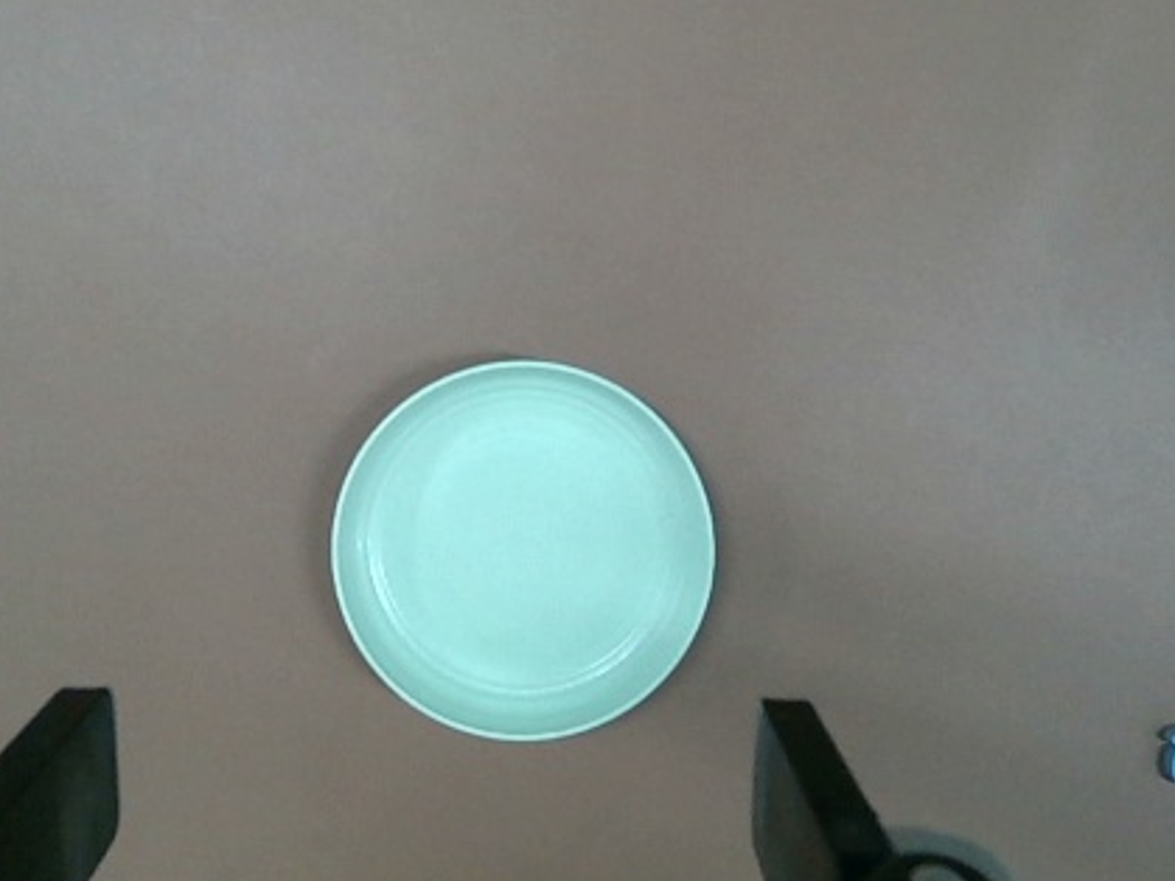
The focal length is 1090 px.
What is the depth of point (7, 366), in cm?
59.0
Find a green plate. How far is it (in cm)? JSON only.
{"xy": [520, 540], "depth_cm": 59.0}
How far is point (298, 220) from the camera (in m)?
0.588
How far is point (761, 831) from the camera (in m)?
0.148
